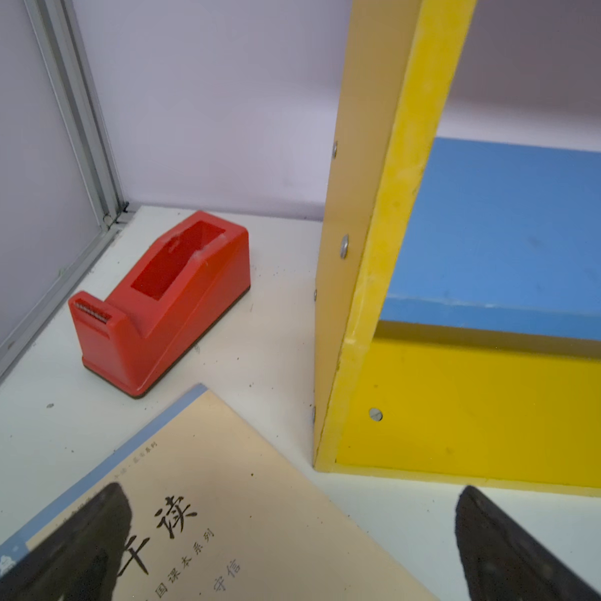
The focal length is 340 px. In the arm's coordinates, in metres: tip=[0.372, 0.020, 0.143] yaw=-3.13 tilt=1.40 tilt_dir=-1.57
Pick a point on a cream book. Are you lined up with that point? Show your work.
Cream book: at (237, 531)
Where the gripper would land if lowered straight down: below the image
Offset right in the image: about -0.027 m
Offset up in the image: about 0.039 m
Image right, in the arm's axes = (cos(yaw), sin(yaw)) = (cos(-3.13), sin(-3.13)) = (-1.000, -0.012)
Image up, in the arm's axes = (-sin(yaw), cos(yaw)) = (0.012, -1.000)
Move = offset right * image right + offset up * image up = -0.027 * (-1.000, -0.012) + 0.039 * (0.012, -1.000) = (0.027, -0.039) m
Goal = tip + move = (0.372, 0.020) + (0.027, -0.039) = (0.399, -0.019) m
Length of the move = sqrt(0.027^2 + (-0.039)^2) = 0.047 m
Lined up (within 0.02 m)? 0.047 >= 0.02, so no
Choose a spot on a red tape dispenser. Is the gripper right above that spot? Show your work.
Red tape dispenser: at (187, 280)
Where the gripper would land if lowered straight down: below the image
Offset right in the image: about -0.078 m
Offset up in the image: about 0.172 m
Image right, in the arm's axes = (cos(yaw), sin(yaw)) = (cos(-3.13), sin(-3.13)) = (-1.000, -0.012)
Image up, in the arm's axes = (-sin(yaw), cos(yaw)) = (0.012, -1.000)
Move = offset right * image right + offset up * image up = -0.078 * (-1.000, -0.012) + 0.172 * (0.012, -1.000) = (0.080, -0.171) m
Goal = tip + move = (0.372, 0.020) + (0.080, -0.171) = (0.452, -0.151) m
Length of the move = sqrt(0.080^2 + (-0.171)^2) = 0.189 m
Lined up (within 0.02 m)? 0.189 >= 0.02, so no
